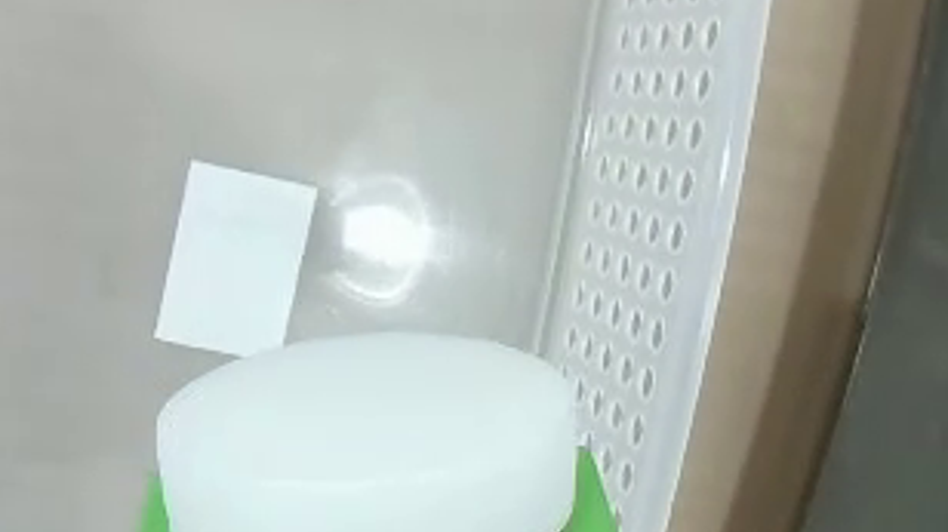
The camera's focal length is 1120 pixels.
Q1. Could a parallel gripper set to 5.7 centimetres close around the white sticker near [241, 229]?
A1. yes

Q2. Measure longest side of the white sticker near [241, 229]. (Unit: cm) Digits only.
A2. 5

